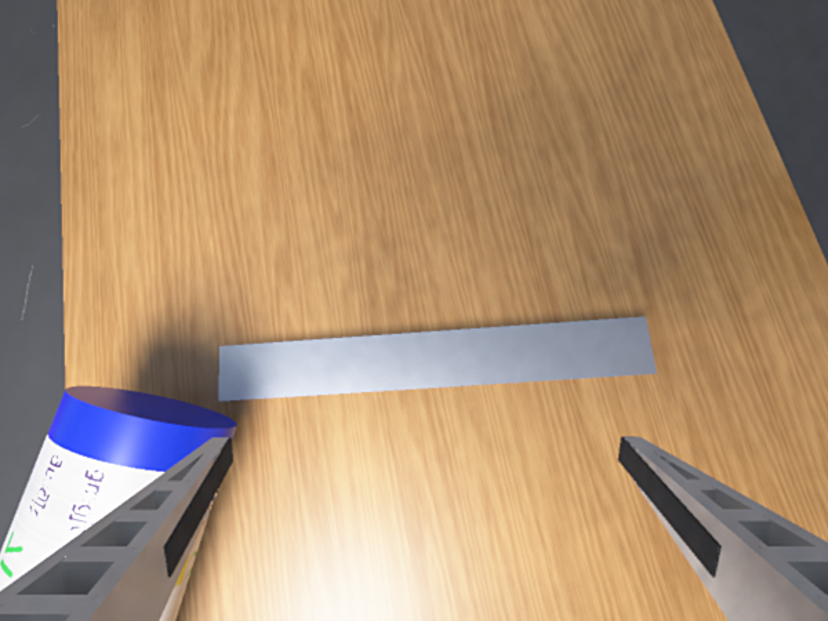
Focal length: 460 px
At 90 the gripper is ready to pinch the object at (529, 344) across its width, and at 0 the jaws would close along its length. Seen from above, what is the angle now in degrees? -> approx. 3°
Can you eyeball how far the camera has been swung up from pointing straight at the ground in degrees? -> approx. 10°
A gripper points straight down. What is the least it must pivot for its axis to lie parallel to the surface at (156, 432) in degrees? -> approx. 56°
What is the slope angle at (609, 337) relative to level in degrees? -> approx. 0°
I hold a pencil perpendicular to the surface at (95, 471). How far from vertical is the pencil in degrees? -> approx. 8°
